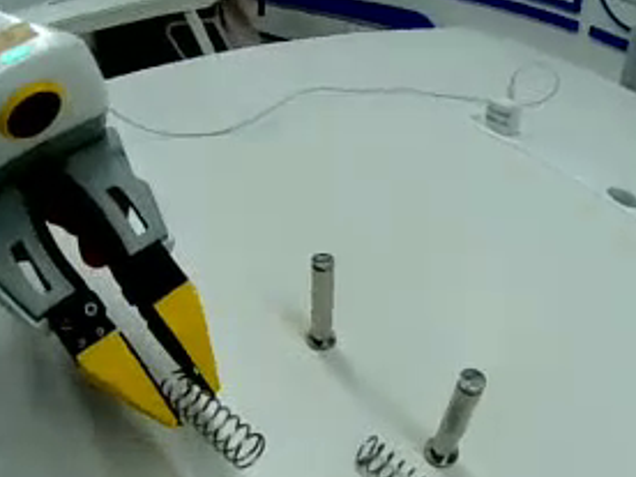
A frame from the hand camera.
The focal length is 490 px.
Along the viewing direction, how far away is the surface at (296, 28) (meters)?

3.913 meters

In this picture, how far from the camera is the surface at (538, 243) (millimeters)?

360 millimeters

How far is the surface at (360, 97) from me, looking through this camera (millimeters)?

618 millimeters

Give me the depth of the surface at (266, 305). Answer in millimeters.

296 millimeters

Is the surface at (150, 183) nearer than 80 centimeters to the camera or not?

yes

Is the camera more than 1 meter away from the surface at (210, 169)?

no

